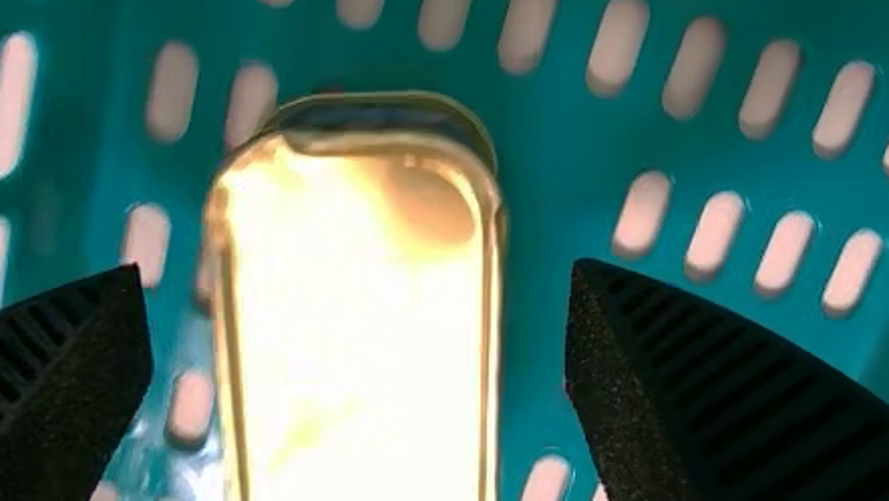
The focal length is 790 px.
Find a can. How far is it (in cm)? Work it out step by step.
Pixel: (359, 379)
Endpoints: (216, 361), (499, 361)
Size in pixels = 499 − 216 = 283 px
Real size ≈ 5.0 cm
Depth = focal length × real size / size in pixels = 790 × 5.0 / 283 = 14.0 cm
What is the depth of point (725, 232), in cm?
18.2
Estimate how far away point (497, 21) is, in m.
0.17
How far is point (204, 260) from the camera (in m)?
0.18
